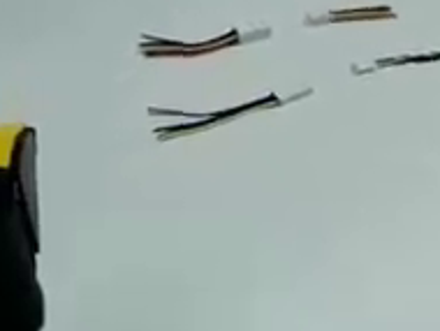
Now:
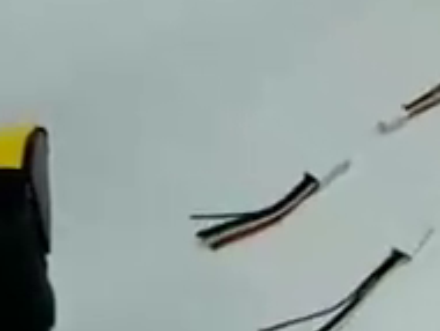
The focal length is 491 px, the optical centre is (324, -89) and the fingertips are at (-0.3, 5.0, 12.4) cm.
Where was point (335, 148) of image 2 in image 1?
[263, 18]
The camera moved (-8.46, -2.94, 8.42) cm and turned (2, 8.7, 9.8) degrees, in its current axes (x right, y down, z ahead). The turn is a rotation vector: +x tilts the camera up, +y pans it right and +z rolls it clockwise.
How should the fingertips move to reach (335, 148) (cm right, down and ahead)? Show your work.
Match in image 1: (263, 18)
Lens distortion: large, but it mostly cancels out here
With the camera's turn undone = (263, 18) rotated by (-2, -8.7, -9.8) degrees = (206, 55)
Disparity in x = 206 − 335 = -129 px
Pixels from centre = 206 − 324 = -118 px
Depth = (focal length × move right − pixels from centre × move ahead) / disparity = (491 × (-8.46) − (-118) × 8.42) / (-129) = (-4153.86 − (-993.56)) / (-129) = -3160.3 / (-129) = 24.5 cm
Right of the camera ≈ 0.6 cm
Down from the camera ≈ 12.9 cm
From the fingertips = (right, down, depth) − fingertips = (0.6, 12.9, 24.5) − (-0.3, 5.0, 12.4) = (0.9, 7.9, 12.1) cm
Is that point where the fingertips would close? no
